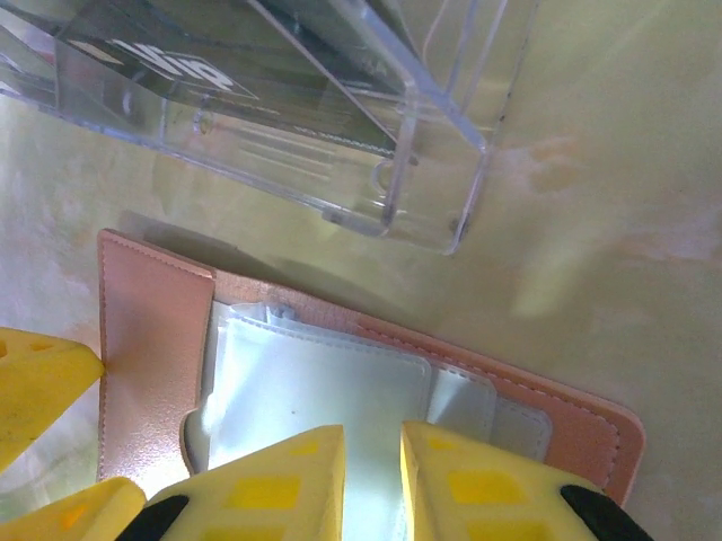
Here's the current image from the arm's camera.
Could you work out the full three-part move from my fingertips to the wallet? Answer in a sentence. To touch the wallet, the robot must shift its gripper 6.5 cm left, 0.9 cm up and 5.1 cm forward.
